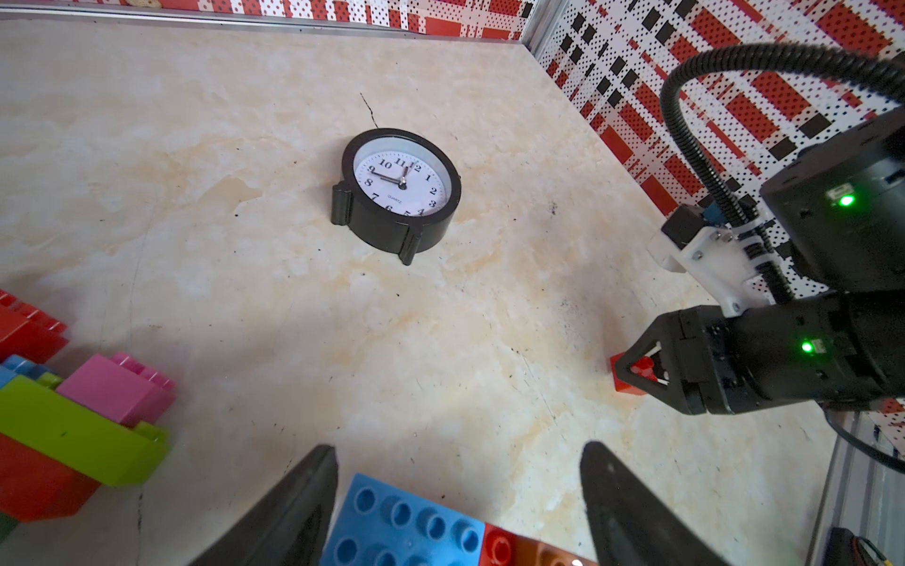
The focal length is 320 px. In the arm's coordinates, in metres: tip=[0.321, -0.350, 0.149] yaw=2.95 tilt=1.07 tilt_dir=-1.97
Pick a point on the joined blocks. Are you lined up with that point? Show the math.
Joined blocks: pixel (407, 520)
Going straight down, the gripper lands at: (383, 479)
Gap right in the picture ≈ -0.001 m
Gap up in the picture ≈ -0.016 m
Picture right, in the arm's axes = (cos(yaw), sin(yaw)) = (cos(2.95), sin(2.95)) = (-0.982, 0.190)
Picture up, in the arm's axes = (-sin(yaw), cos(yaw)) = (-0.190, -0.982)
Move = gap right × picture right + gap up × picture up = -0.001 × (-0.982, 0.190) + (-0.016) × (-0.190, -0.982) = (0.004, 0.016) m
Target = tip + move = (0.321, -0.350) + (0.004, 0.016) = (0.325, -0.334) m
Length of the move = √(0.004² + 0.016²) = 0.016 m
Lined up (within 0.02 m)? 0.016 < 0.02, so yes
